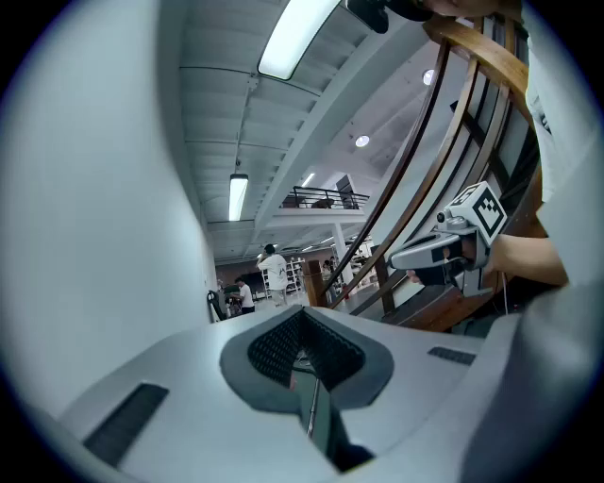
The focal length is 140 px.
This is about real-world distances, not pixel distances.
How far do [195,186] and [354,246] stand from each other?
2.221 meters

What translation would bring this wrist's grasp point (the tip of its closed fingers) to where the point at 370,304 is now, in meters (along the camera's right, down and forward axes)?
(0.517, 0.446, 0.862)

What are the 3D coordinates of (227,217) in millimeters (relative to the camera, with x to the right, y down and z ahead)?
(-1703, -499, 3065)

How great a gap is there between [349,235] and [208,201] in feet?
16.031

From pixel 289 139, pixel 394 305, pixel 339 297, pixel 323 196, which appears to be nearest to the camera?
pixel 339 297

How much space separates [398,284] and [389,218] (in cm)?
114.0

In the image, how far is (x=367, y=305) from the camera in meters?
0.992

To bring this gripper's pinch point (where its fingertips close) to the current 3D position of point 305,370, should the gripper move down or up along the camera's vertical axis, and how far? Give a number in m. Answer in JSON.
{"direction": "down", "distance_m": 1.530}

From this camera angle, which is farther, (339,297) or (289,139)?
(289,139)

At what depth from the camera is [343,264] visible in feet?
3.911

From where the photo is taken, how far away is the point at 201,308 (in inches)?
54.24

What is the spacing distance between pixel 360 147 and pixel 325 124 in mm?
4394

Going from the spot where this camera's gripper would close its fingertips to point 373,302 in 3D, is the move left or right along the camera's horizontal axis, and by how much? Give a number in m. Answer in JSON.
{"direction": "right", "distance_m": 0.528}

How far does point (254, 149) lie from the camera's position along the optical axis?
144.6cm

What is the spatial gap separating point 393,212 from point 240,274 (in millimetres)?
5941

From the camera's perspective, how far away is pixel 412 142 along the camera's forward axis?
0.560 m

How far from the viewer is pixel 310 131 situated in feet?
3.889

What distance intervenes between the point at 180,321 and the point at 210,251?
2.927 m

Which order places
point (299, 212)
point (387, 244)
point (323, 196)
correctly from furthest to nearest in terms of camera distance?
point (323, 196), point (299, 212), point (387, 244)

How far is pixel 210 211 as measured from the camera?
2.582 metres

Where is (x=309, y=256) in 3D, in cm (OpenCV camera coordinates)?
(30.2, 69.9, 575.0)

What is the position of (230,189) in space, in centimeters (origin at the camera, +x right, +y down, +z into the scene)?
(-80.9, -57.0, 148.3)

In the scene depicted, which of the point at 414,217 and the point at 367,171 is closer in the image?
the point at 414,217

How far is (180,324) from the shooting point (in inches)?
28.05

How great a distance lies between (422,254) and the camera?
155mm

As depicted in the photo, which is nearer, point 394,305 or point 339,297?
point 339,297

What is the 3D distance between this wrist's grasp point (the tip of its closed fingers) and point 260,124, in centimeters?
163.5
